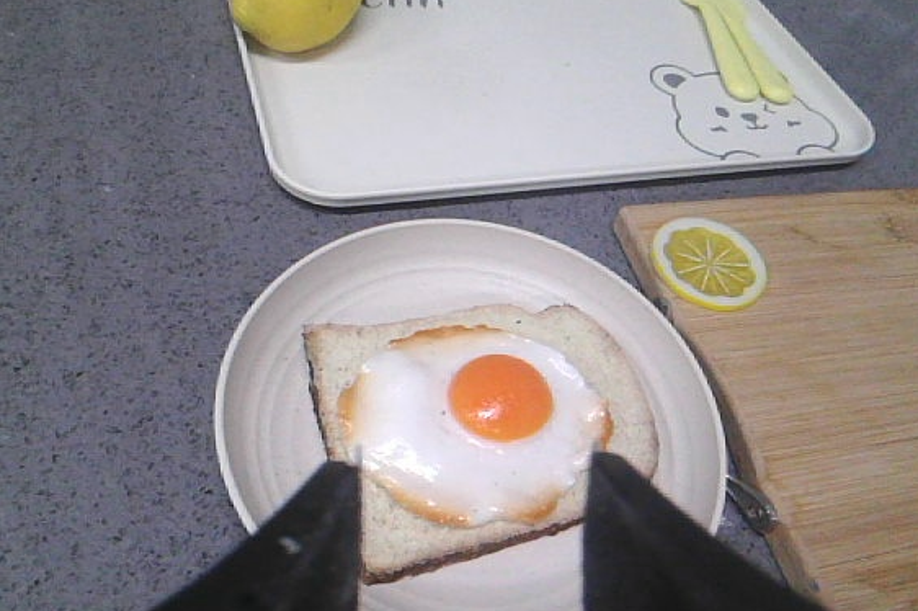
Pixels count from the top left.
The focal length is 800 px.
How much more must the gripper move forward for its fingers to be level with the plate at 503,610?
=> Roughly 13.7 cm
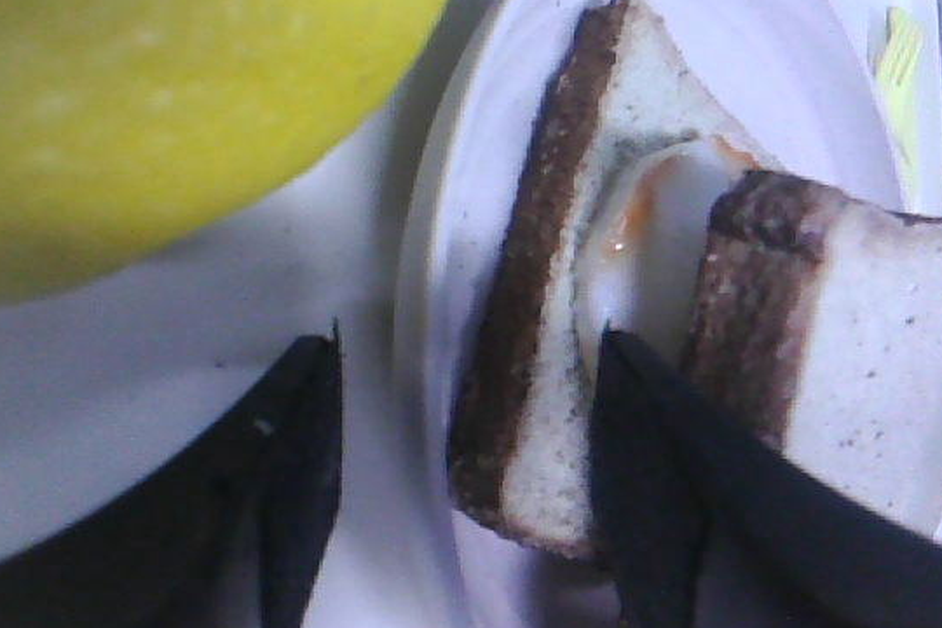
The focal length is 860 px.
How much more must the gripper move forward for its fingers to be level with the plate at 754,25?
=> Roughly 15.3 cm
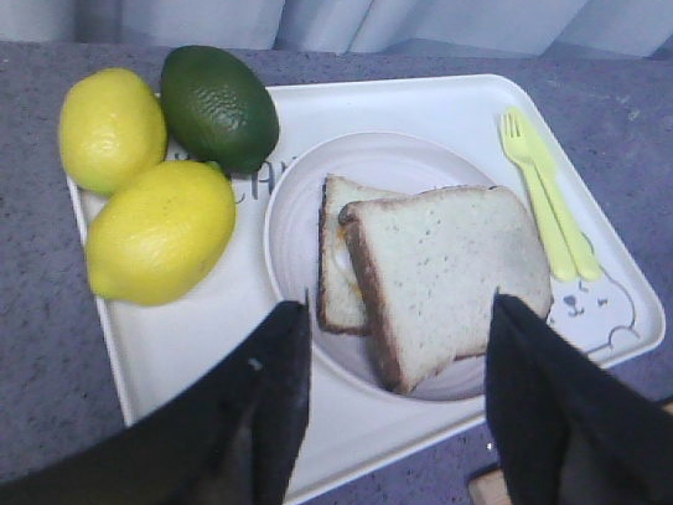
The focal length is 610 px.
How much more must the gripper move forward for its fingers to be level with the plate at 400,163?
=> Roughly 33.8 cm
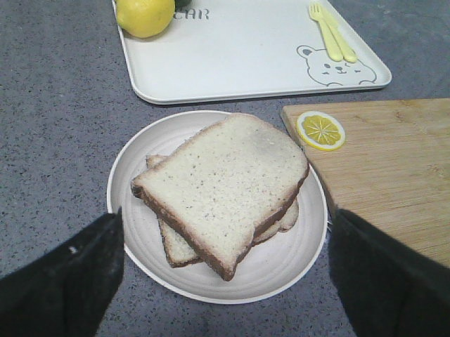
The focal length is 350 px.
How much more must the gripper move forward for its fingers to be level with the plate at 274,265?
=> Roughly 15.2 cm
